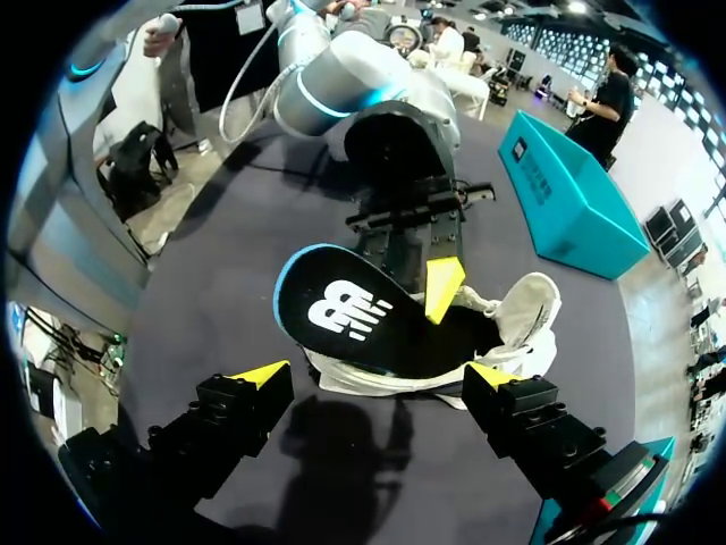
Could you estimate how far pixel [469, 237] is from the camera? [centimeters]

35.5 centimeters.

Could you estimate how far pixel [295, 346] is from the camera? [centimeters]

24.8 centimeters.

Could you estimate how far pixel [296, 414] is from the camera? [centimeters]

21.3 centimeters.

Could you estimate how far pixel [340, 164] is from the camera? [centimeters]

40.5 centimeters.

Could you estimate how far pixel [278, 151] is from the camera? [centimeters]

41.3 centimeters.

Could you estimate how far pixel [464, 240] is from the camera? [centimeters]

35.1 centimeters.

